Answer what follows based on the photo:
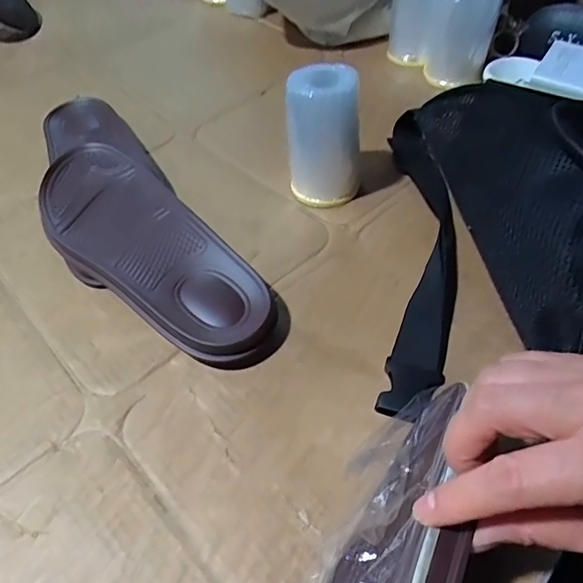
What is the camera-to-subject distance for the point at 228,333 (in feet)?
1.13

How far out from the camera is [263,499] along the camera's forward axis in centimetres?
30.0

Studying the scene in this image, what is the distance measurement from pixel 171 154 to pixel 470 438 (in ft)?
1.44

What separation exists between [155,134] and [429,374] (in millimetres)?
400

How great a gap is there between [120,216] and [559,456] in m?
0.36

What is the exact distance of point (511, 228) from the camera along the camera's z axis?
0.35 meters

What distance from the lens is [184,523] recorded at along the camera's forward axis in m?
0.29

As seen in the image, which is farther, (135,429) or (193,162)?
(193,162)

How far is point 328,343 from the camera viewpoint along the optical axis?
1.221 ft

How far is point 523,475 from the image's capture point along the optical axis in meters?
0.18

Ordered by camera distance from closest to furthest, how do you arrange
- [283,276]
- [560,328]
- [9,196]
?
[560,328], [283,276], [9,196]

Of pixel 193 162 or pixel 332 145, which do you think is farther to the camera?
pixel 193 162

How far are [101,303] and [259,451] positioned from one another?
0.592 feet

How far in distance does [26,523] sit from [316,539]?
0.559 ft

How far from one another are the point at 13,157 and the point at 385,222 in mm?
413

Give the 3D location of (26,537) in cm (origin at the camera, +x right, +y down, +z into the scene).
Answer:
(-15.3, 14.3, 28.6)

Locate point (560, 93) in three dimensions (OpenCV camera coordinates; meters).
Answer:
(0.269, -0.199, 0.494)

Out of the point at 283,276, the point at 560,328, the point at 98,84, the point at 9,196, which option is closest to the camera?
the point at 560,328

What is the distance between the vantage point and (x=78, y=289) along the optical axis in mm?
409

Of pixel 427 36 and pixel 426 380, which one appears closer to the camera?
pixel 426 380

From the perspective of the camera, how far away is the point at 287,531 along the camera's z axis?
289 mm

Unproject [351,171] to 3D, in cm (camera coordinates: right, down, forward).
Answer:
(5.4, -10.9, 44.6)

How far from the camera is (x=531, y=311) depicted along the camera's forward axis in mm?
333
